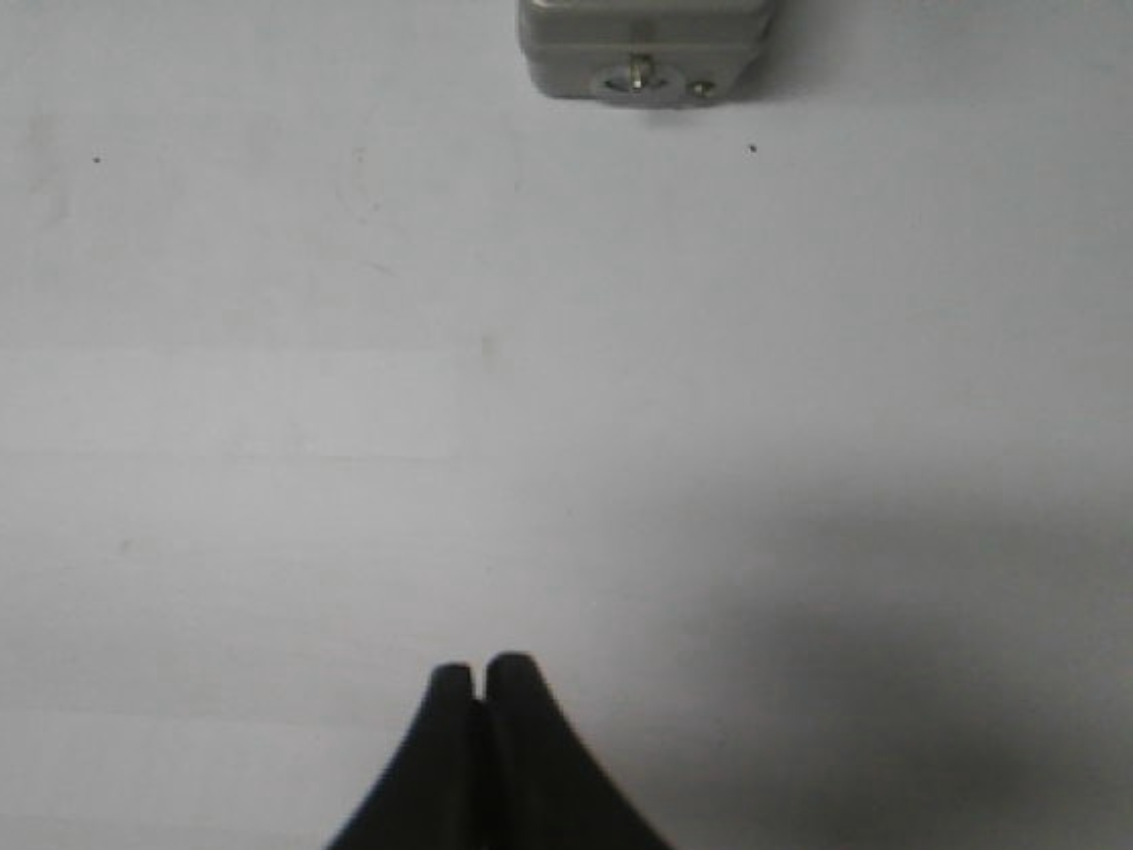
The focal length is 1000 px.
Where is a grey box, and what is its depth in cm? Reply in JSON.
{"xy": [625, 51], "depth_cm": 25.0}
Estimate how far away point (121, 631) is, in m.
0.288
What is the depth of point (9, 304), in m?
0.293
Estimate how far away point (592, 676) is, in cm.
27.8
